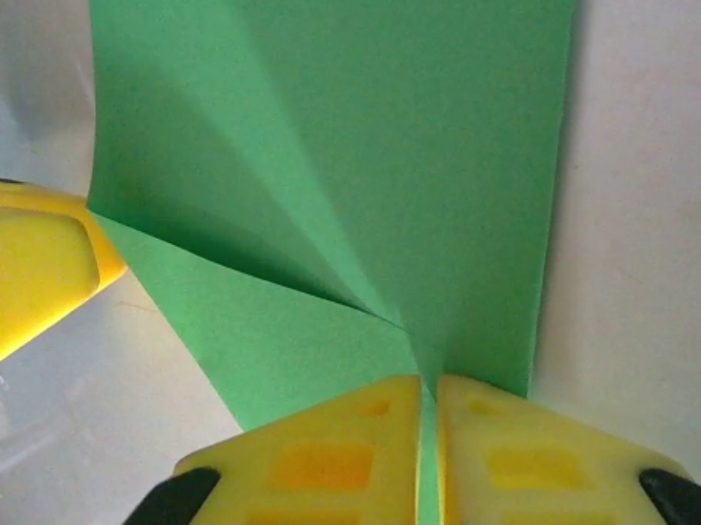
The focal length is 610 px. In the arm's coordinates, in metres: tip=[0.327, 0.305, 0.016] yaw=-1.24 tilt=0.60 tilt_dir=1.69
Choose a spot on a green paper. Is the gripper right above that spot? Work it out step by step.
Green paper: pixel (330, 2)
Where the gripper would land: (439, 395)
Error right in the picture ≈ -0.018 m
Error up in the picture ≈ 0.059 m
Picture right, in the arm's axes = (cos(yaw), sin(yaw)) = (cos(-1.24), sin(-1.24)) = (0.325, -0.946)
Picture up, in the arm's axes = (-sin(yaw), cos(yaw)) = (0.946, 0.325)
Move = error right × picture right + error up × picture up = -0.018 × (0.325, -0.946) + 0.059 × (0.946, 0.325) = (0.050, 0.036) m
Target = tip + move = (0.327, 0.305) + (0.050, 0.036) = (0.377, 0.341) m
Distance to move = √(0.050² + 0.036²) = 0.062 m
Lined up (within 0.02 m)? 0.062 ≥ 0.02, so no
